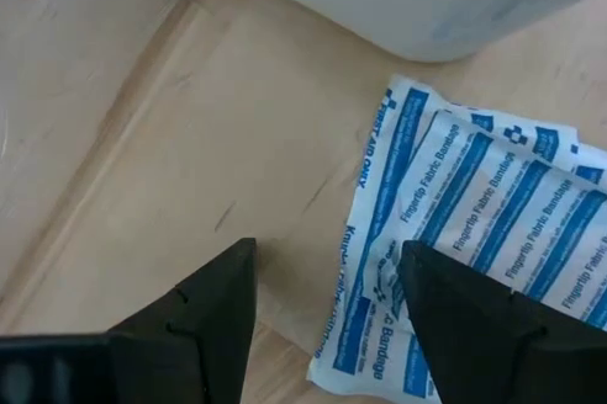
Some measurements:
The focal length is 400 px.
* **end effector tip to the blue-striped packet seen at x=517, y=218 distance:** 2.0 inches.
